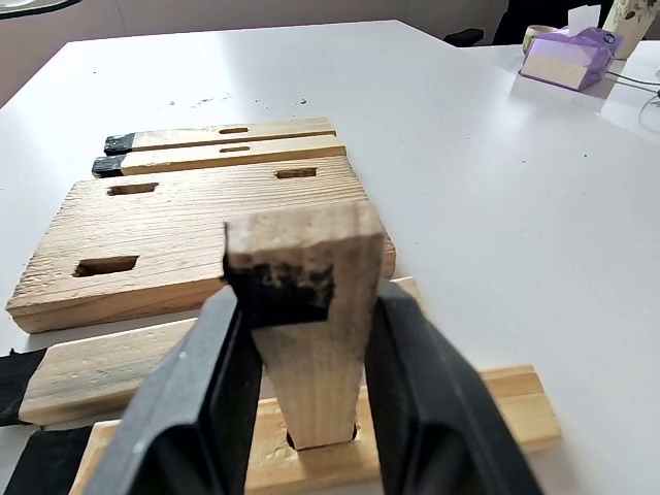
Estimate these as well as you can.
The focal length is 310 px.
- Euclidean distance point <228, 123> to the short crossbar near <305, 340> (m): 0.365
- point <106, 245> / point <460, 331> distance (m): 0.217
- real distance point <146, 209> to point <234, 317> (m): 0.185
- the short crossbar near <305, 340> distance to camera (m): 0.076
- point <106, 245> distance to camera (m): 0.193
